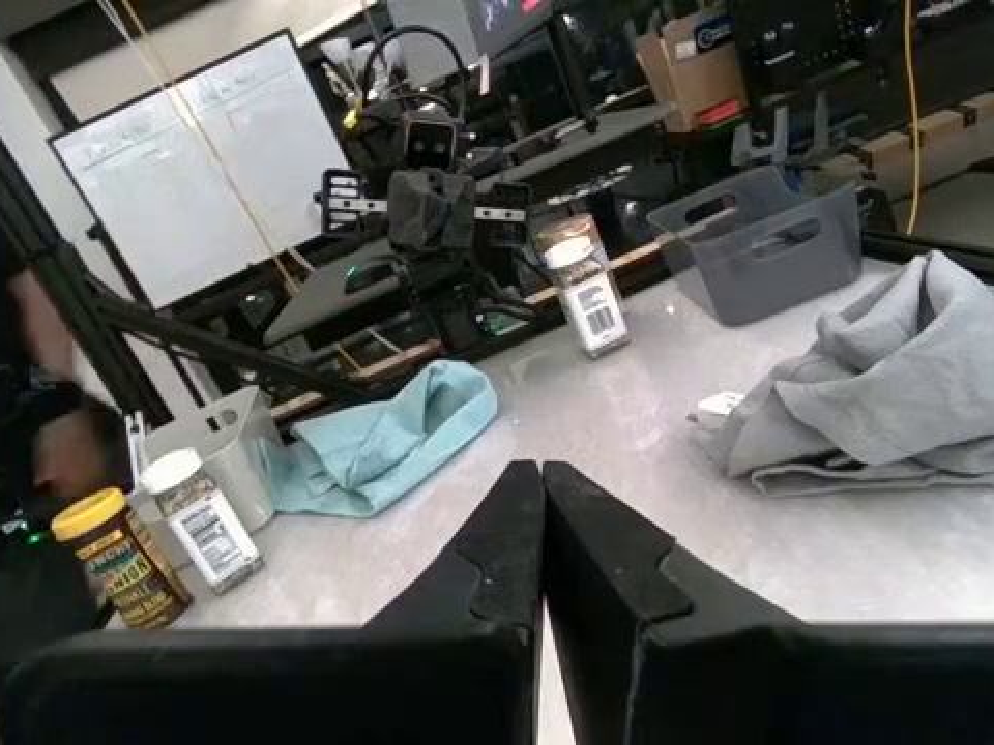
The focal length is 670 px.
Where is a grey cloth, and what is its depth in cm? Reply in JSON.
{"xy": [914, 404], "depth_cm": 29.7}
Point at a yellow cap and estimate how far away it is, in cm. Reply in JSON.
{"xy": [100, 508], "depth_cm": 46.9}
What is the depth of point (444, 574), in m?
0.067
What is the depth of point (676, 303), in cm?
68.8
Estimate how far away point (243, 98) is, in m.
1.917
